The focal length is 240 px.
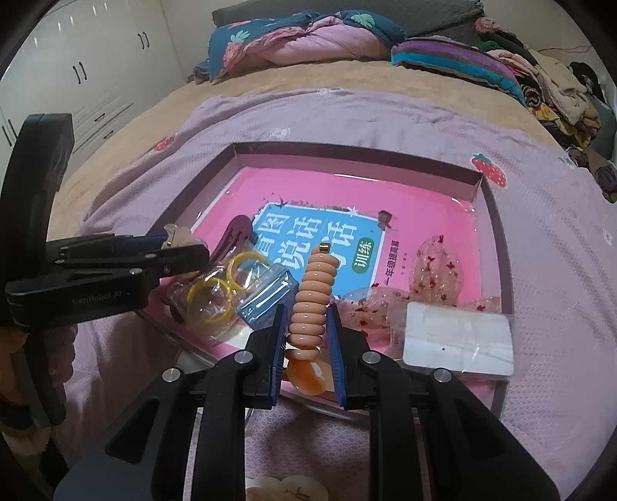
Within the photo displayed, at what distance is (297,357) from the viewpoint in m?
0.10

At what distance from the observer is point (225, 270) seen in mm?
176

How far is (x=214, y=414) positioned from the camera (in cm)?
4.7

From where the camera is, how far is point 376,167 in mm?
234

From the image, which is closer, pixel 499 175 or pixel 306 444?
pixel 306 444

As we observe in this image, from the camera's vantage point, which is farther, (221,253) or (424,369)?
(221,253)

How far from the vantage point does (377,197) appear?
0.743ft

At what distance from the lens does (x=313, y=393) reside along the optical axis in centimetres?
9.9

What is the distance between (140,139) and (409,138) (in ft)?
2.62

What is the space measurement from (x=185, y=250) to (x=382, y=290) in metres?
0.13

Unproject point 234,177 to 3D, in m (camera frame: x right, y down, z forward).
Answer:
(-0.092, -0.098, 0.285)

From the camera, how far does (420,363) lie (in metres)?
0.09

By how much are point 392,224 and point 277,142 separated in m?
0.16

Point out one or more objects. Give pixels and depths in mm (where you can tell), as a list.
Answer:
- peach spiral hair tie [312, 297]
- white card [459, 341]: 95 mm

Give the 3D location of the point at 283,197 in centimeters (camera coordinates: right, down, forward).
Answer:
(-2.4, -6.0, 24.6)

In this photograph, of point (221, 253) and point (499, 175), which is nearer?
point (221, 253)

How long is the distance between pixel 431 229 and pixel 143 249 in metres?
0.25

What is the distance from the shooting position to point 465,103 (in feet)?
1.36
